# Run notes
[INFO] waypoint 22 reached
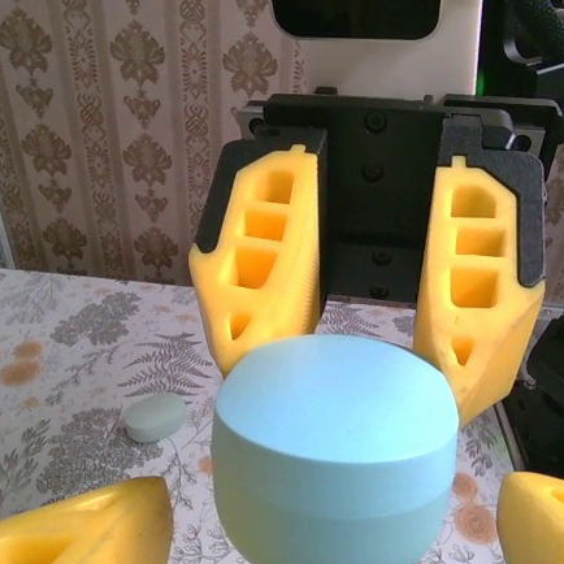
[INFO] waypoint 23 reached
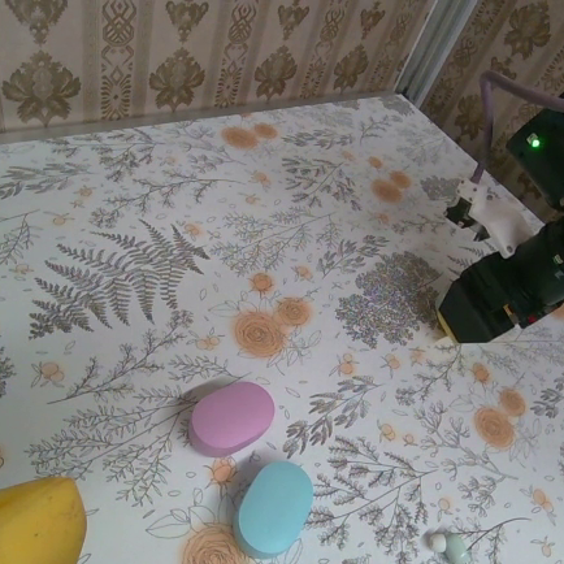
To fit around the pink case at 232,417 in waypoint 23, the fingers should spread 44 millimetres.
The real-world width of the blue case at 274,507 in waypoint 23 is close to 42 millimetres.
